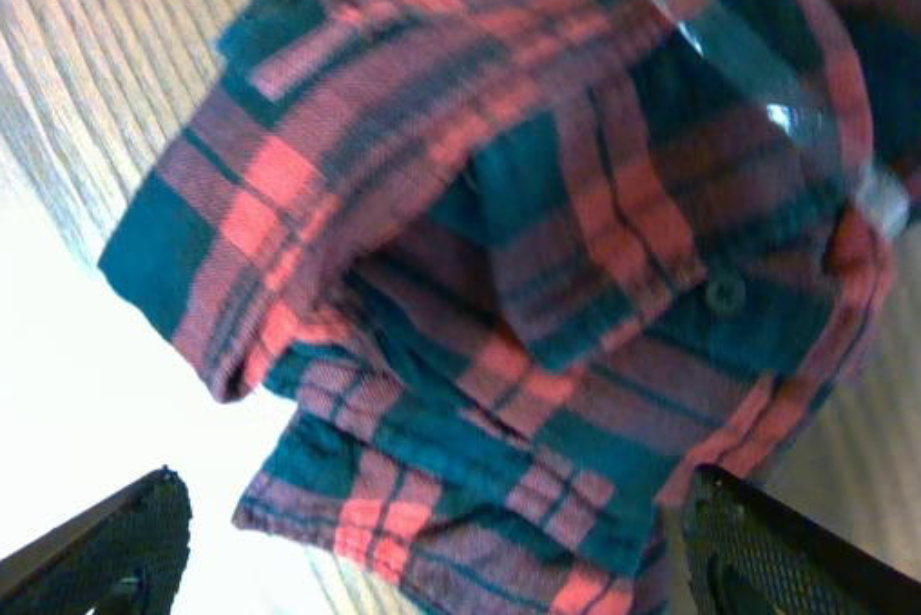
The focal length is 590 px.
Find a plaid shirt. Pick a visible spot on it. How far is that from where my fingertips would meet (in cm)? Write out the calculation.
Where the fingertips would meet: pixel (417, 498), depth ≈ 9.5 cm
Plaid shirt: pixel (481, 231), depth ≈ 14.3 cm
Ahead = object depth − fingertip depth = 14.3 − 9.5 = 4.8 cm
Right of the fingertips ≈ 1.5 cm
Down from the fingertips ≈ -4.8 cm
Distance = √(ahead² + right² + down²) = √(4.8² + 1.5² + (-4.8)²) = 7.0 cm
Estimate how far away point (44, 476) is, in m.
0.190
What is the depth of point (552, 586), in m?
0.184
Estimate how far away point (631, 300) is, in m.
0.152
